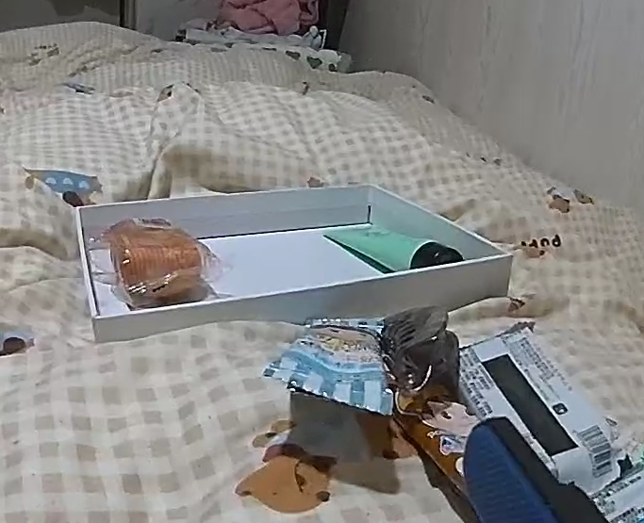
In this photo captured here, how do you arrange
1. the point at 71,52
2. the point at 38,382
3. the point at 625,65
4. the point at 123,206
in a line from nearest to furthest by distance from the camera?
the point at 38,382
the point at 123,206
the point at 625,65
the point at 71,52

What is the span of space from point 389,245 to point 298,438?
10.08 inches

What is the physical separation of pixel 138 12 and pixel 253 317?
83.77 inches

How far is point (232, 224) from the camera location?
480 millimetres

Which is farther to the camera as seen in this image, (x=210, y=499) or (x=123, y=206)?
(x=123, y=206)

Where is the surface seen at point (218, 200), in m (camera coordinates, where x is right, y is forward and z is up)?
(-0.085, 0.470, 0.051)

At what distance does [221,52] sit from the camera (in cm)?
110.6

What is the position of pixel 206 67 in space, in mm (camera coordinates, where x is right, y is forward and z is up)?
(-199, 979, 348)

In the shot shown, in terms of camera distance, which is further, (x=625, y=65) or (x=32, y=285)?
(x=625, y=65)

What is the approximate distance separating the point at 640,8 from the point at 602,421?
0.810 metres

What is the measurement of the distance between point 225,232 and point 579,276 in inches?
11.96

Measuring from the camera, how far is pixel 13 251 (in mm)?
365

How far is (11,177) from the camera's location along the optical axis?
41.2cm

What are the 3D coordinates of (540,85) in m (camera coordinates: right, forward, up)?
(0.425, 1.011, 0.327)

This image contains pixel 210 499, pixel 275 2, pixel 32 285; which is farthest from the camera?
pixel 275 2

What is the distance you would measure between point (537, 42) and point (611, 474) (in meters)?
0.993

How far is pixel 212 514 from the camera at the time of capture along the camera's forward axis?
166mm

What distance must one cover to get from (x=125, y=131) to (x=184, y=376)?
0.397 meters

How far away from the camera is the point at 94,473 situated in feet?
0.593

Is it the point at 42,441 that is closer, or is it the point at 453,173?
the point at 42,441

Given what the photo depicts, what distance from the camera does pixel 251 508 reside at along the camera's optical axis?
0.550 ft

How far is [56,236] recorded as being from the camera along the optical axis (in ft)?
1.349

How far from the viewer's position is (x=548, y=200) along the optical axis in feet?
2.331
